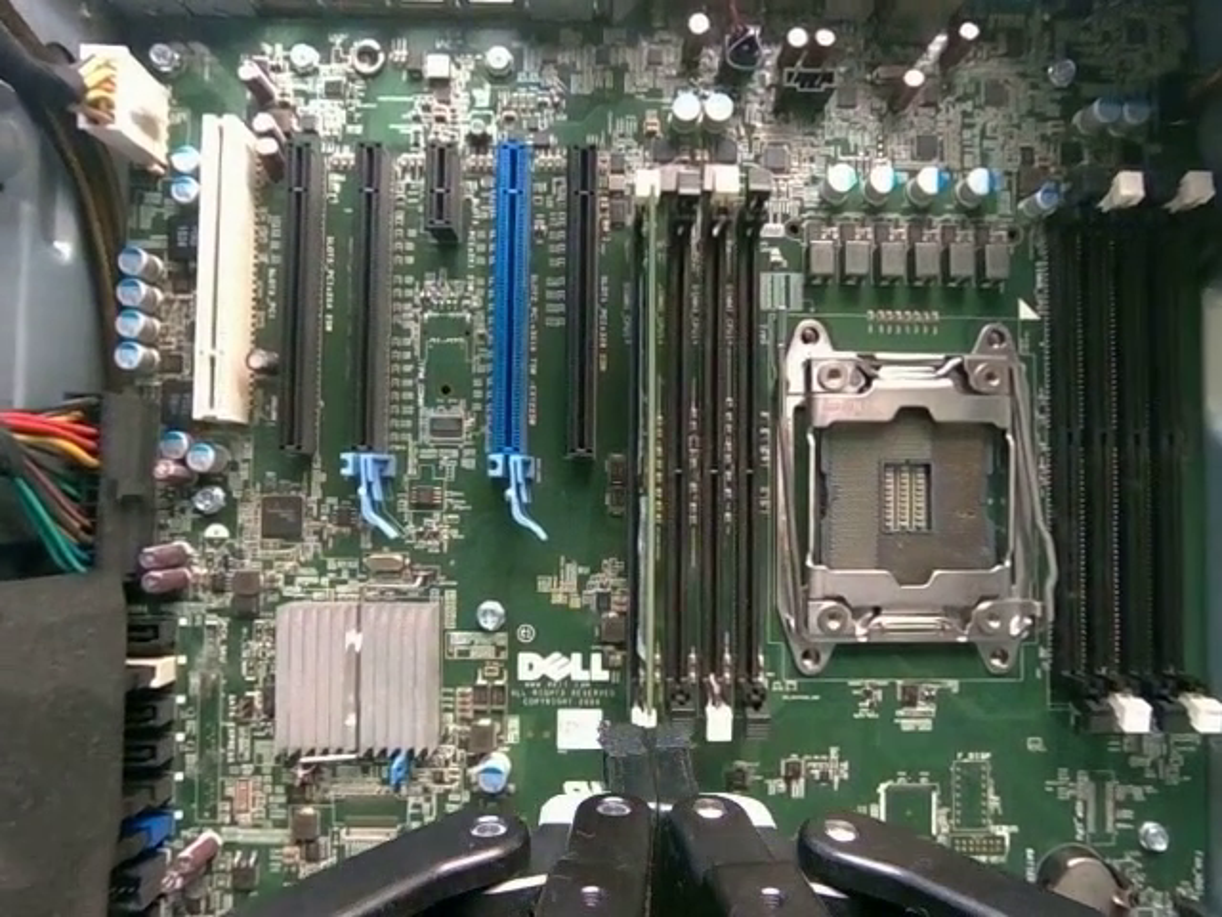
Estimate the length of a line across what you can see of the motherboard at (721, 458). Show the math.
Physical size ≈ 30.4 cm
Edge pixels: (159, 458), (1198, 458)
Size in the image = 1198 - 159 = 1039 px
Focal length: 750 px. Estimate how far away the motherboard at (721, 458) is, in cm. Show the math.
Depth = focal length × physical size / size in the image = 750 × 30.4 / 1039 = 21.9 cm
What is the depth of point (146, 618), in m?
0.21
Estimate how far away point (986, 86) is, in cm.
22.6
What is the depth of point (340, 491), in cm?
21.9
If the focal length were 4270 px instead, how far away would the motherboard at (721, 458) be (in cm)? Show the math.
Depth = focal length × physical size / size in the image = 4270 × 30.4 / 1039 = 124.9 cm
